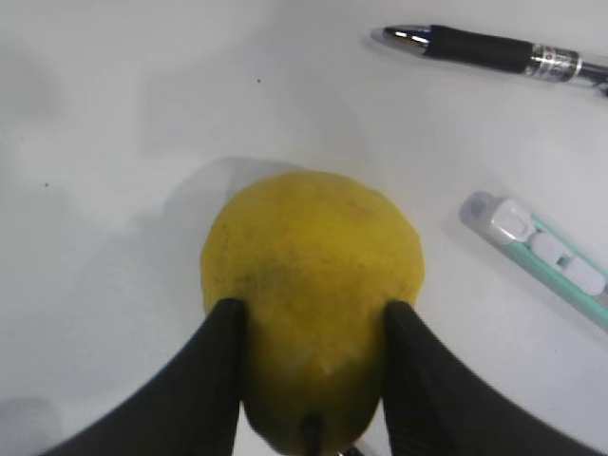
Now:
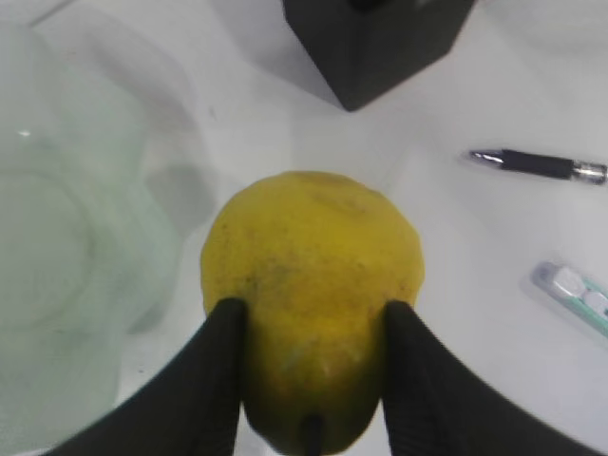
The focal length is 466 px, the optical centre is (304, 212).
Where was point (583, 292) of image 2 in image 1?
[531, 234]
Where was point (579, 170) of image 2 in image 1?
[539, 59]
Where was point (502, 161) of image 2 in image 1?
[428, 43]
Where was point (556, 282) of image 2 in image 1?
[494, 221]
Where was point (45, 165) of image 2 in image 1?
out of view
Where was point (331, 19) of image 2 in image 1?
out of view
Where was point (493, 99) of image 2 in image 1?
out of view
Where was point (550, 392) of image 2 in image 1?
[478, 368]
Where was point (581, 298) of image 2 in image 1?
[527, 243]
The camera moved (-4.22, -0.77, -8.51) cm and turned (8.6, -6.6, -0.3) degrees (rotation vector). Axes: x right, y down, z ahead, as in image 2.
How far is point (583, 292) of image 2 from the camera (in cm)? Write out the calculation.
In image 1: (531, 234)
Lens distortion: small
Corrected for the turn = (531, 234) rotated by (-8.6, 6.6, 0.3) degrees = (607, 311)
Parallax in x = 607 - 583 = 24 px
Pixels from centre = 607 - 304 = 303 px
Depth = (focal length * move right - pixels from centre * move ahead) / parallax = (466 * (-4.22) - 303 * (-8.51)) / 24 = (-1966.52 - (-2578.53)) / 24 = 612.01 / 24 = 25.5 cm
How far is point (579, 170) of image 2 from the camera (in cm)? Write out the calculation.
In image 1: (539, 59)
Lens distortion: small
Corrected for the turn = (539, 59) rotated by (-8.6, 6.6, 0.3) degrees = (601, 127)
Parallax in y = 127 - 170 = -43 px
Pixels from centre = 127 - 212 = -85 px
Depth = (focal length * move down - pixels from centre * move ahead) / parallax = (466 * (-0.77) - (-85) * (-8.51)) / (-43) = (-358.82 - 723.35) / (-43) = -1082.17 / (-43) = 25.2 cm
